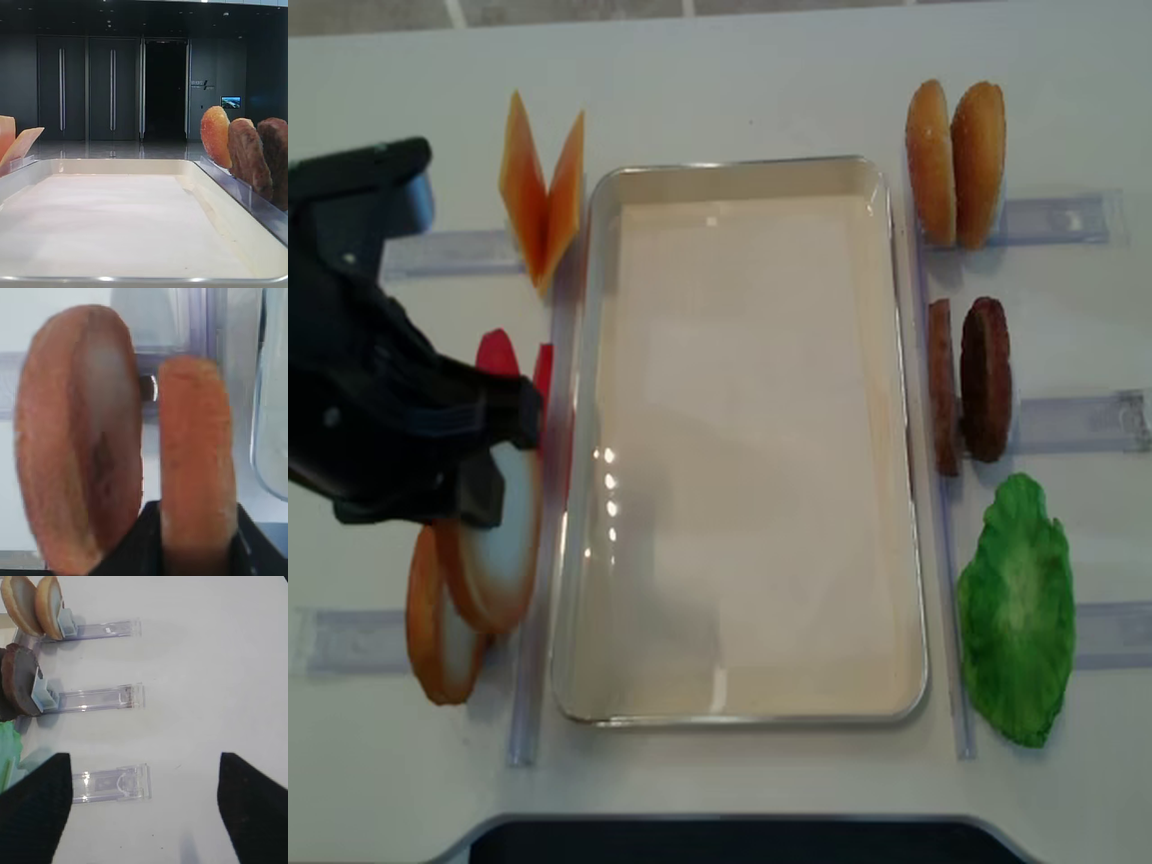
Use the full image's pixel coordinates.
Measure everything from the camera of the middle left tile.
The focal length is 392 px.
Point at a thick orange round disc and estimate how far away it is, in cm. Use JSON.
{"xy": [194, 437], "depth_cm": 9.3}
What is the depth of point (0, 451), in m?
0.216
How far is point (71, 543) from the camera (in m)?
0.112
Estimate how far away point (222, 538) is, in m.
0.089
